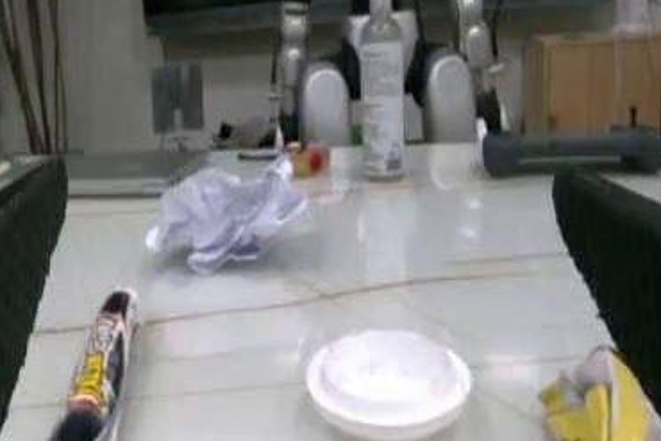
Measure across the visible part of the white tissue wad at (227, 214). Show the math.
Real size ≈ 15.4 cm
Edges: (144, 239), (300, 193)
Apparent size = √((300 - 144)² + (239 - 193)²) = 163 px
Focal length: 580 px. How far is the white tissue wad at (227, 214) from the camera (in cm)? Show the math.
Distance = focal length × real size / apparent size = 580 × 15.4 / 163 = 54.8 cm
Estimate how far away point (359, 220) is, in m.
0.638
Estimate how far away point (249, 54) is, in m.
2.632
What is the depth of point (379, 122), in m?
0.748
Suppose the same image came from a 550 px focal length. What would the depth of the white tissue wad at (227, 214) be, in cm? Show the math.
Distance = focal length × real size / apparent size = 550 × 15.4 / 163 = 52.0 cm
